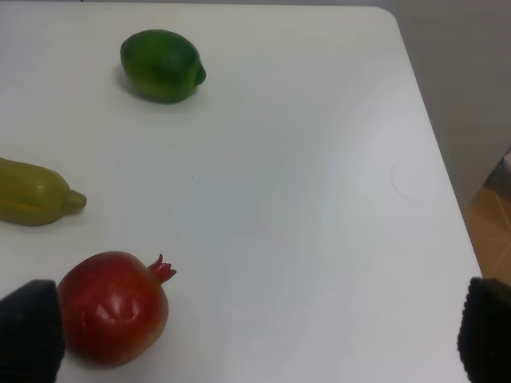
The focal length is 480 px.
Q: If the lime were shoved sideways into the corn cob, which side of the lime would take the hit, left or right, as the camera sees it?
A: left
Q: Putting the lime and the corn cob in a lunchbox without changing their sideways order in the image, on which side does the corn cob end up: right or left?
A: left
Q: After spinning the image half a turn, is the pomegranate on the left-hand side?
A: no
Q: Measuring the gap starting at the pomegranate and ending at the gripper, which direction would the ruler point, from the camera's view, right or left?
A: right
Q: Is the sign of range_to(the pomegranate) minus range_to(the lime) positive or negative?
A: negative
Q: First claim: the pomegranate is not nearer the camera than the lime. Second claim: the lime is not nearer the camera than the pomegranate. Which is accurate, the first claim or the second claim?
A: the second claim
